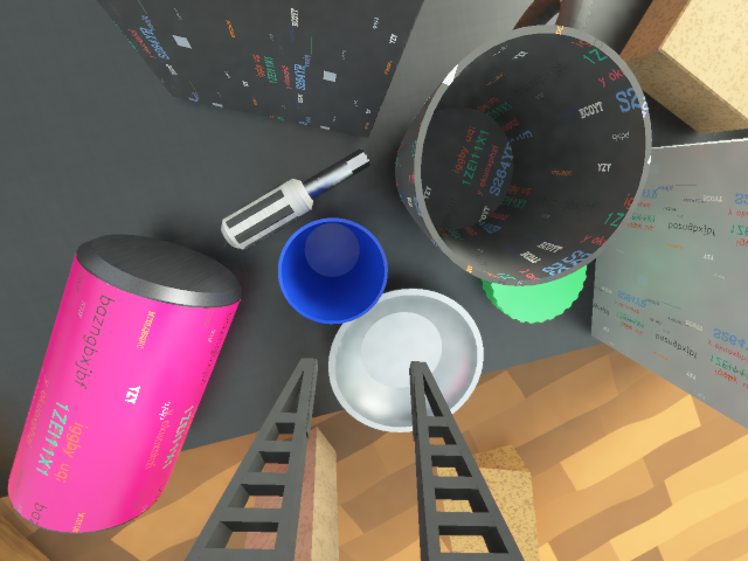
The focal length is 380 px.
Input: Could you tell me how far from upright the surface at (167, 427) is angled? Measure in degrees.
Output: Around 37°.
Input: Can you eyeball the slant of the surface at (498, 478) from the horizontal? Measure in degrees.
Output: Around 25°.
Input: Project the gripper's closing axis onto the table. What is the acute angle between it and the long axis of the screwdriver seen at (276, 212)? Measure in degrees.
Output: Around 31°.
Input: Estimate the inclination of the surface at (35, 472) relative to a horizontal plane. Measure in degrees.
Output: Around 25°.
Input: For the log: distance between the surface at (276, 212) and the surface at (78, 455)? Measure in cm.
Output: Around 12.9 cm.
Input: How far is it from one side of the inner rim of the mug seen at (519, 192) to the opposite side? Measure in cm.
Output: Around 7.8 cm.
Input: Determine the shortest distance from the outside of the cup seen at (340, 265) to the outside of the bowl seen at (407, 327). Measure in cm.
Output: Around 1.0 cm.
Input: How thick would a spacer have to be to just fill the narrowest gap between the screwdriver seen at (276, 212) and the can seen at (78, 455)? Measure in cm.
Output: Around 1.1 cm.
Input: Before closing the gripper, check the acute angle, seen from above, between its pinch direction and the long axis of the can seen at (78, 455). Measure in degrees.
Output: Around 67°.
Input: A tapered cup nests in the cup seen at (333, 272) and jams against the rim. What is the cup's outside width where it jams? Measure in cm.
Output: Around 4.3 cm.
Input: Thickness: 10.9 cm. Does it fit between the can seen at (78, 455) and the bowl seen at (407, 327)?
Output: Nope.
